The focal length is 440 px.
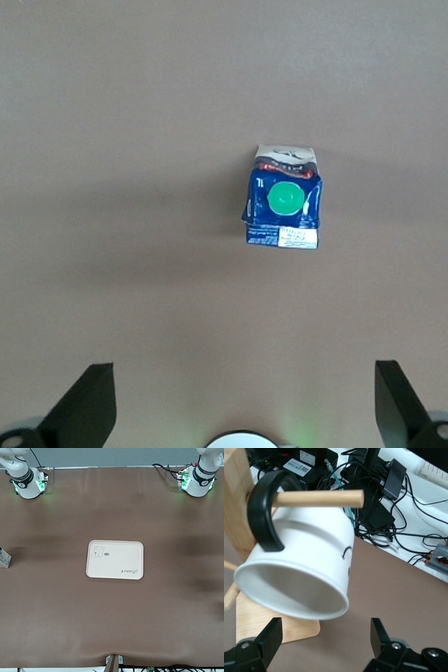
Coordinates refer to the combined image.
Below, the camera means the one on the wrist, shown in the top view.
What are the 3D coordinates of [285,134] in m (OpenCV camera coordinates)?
(0.085, -0.122, 0.597)

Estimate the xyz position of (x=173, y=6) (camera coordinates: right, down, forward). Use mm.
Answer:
(-64, -282, 569)

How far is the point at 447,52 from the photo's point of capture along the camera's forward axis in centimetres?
54.6

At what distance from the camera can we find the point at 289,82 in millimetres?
579

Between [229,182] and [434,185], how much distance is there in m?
0.291

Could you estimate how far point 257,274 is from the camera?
0.655 metres

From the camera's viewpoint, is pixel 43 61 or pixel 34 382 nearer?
pixel 43 61

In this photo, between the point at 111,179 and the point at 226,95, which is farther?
the point at 111,179

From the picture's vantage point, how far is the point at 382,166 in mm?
594

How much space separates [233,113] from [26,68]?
0.921 feet

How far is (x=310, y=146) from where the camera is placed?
1.962 ft

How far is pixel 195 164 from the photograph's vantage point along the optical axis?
621mm

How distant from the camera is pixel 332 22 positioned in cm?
55.3

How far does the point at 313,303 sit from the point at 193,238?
20.3cm

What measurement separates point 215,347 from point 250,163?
0.291 metres

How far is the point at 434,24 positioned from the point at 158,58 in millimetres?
366

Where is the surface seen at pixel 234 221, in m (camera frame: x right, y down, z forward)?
(0.016, -0.004, 0.638)

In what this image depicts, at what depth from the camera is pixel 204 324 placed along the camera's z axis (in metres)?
0.684

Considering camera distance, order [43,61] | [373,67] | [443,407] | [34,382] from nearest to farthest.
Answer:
[373,67]
[43,61]
[443,407]
[34,382]

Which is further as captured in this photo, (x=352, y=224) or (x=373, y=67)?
(x=352, y=224)

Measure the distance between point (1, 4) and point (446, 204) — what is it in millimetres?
657

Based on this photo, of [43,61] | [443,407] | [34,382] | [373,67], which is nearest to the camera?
[373,67]

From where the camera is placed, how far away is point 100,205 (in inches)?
25.64
